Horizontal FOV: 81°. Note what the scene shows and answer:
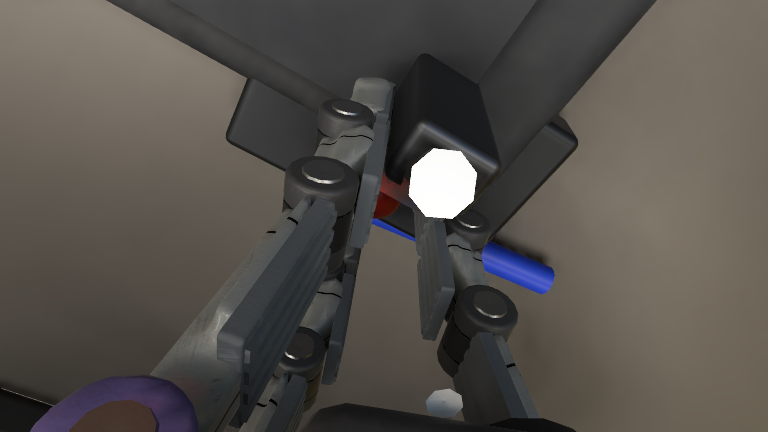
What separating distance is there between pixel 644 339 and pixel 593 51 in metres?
0.20

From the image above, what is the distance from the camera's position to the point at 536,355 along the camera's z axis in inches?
11.60

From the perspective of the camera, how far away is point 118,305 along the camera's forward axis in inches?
11.72

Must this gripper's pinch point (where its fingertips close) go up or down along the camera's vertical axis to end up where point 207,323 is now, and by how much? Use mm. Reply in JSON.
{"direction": "down", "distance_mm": 17}

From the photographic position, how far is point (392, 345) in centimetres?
30.0

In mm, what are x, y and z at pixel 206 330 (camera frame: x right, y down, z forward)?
(-23, 15, 59)

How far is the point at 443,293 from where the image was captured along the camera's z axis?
11.2 cm

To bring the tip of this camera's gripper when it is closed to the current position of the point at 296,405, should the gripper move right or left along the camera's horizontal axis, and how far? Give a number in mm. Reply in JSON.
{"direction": "left", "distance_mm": 25}

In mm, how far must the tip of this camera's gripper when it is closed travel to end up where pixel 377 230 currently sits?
92

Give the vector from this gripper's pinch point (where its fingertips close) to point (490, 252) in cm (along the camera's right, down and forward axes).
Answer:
(5.1, 2.1, 7.8)

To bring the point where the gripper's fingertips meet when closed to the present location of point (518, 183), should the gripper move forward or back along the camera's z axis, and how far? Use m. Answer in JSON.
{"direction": "forward", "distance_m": 0.039}

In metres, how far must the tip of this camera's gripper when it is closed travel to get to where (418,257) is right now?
0.10

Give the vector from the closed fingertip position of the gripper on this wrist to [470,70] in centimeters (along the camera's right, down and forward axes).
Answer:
(2.6, -4.9, 0.3)

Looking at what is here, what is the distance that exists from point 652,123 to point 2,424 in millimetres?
484

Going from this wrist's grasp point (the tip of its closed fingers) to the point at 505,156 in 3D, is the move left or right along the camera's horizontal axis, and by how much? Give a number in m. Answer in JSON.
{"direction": "right", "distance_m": 0.045}

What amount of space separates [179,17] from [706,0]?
0.645 feet

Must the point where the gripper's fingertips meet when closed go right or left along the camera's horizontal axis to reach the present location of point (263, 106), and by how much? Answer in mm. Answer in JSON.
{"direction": "left", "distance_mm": 53}

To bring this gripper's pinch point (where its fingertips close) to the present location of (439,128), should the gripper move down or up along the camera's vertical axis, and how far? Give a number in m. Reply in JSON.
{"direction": "up", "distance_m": 0.019}

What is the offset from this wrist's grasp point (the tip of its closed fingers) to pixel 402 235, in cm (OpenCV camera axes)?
(0.5, 1.2, 7.4)

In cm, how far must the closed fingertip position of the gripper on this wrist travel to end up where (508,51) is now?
6.9
